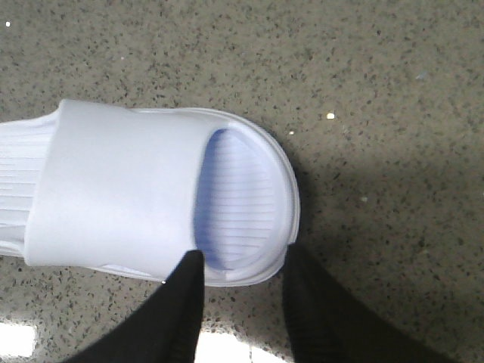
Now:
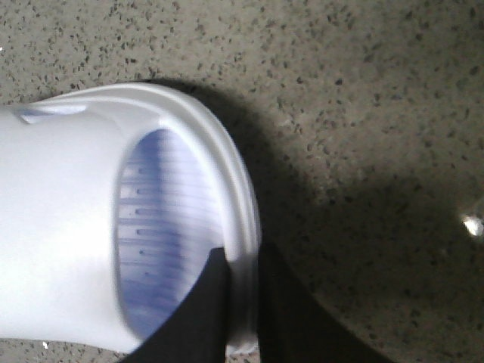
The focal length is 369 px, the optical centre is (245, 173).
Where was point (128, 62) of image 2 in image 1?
[159, 95]
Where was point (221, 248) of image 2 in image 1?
moved
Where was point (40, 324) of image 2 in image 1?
[91, 241]
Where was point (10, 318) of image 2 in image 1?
[65, 239]
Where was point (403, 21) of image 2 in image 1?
[332, 76]
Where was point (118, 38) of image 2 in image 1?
[153, 81]
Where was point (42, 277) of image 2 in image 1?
[103, 202]
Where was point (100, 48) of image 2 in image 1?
[138, 87]
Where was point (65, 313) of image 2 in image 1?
[117, 227]
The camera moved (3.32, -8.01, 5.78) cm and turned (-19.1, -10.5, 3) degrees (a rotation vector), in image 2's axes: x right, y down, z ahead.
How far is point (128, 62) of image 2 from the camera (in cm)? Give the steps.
Match in image 1: (159, 95)
Lens distortion: small
Corrected for the turn = (159, 95) rotated by (19.1, 10.5, -3) degrees = (214, -41)
Disparity in y = -41 − 62 = -103 px
Pixels from centre = -41 − 173 = -214 px
Depth = (focal length × move down − pixels from centre × move ahead) / disparity = (369 × (-8.01) − (-214) × 5.78) / (-103) = (-2955.69 − (-1236.92)) / (-103) = -1718.77 / (-103) = 16.7 cm
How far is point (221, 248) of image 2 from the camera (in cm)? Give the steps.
Match in image 1: it moved, so can't triangulate
Estimated depth ≈ 11.1 cm
